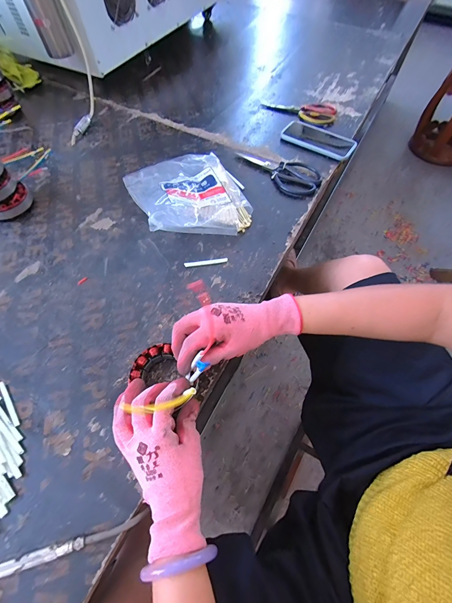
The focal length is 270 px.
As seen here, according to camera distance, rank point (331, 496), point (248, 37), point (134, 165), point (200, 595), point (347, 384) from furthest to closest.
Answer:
point (248, 37) > point (134, 165) > point (347, 384) > point (331, 496) > point (200, 595)

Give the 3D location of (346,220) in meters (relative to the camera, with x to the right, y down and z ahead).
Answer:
(0.563, -0.378, 1.251)

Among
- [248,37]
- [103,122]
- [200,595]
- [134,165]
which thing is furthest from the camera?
[248,37]

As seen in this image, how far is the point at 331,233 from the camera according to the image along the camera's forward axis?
1219 mm

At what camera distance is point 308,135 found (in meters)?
0.643

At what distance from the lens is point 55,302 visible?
420 millimetres

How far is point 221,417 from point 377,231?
40.47 inches

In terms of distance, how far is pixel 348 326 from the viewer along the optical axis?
1.094ft

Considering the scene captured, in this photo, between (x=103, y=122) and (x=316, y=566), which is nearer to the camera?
(x=316, y=566)

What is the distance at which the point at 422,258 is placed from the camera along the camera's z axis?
1151 mm

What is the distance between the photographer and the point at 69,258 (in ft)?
1.534

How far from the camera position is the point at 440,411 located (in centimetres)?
37.7

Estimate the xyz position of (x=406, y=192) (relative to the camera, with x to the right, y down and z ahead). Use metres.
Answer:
(0.906, -0.549, 1.344)

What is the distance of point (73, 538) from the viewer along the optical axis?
27.9 cm

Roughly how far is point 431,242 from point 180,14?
1286 millimetres

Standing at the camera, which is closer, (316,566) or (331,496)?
(316,566)

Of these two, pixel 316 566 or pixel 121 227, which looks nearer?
pixel 316 566

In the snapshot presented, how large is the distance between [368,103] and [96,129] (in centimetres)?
71.3

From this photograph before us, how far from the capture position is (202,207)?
0.501 m

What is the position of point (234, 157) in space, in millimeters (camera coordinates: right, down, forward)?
(19, -325, 604)

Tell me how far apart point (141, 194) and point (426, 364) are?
56.1 cm

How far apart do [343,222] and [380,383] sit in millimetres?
1014

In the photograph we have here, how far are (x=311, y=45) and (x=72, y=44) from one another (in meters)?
0.868
